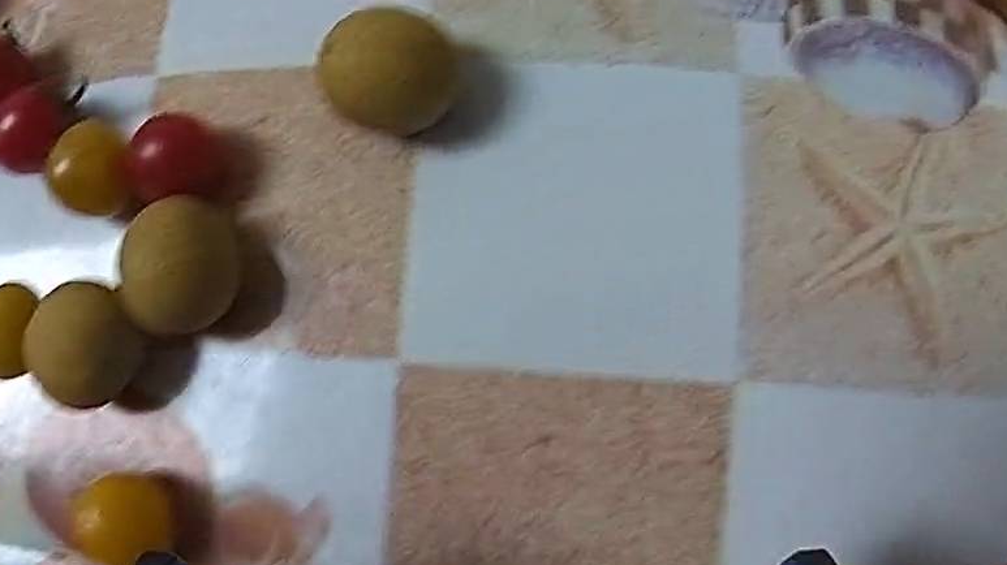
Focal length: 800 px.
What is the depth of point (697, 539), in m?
0.15
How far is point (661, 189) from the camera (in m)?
0.15
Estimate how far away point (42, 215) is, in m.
0.17
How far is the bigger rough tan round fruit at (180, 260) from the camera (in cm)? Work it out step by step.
Actual size ≈ 2.7 cm
Opposite edges: (180, 195), (180, 335)
Apparent size = 335 − 195 = 140 px
Distance from the camera = focal length × actual size / apparent size = 800 × 2.7 / 140 = 15.4 cm
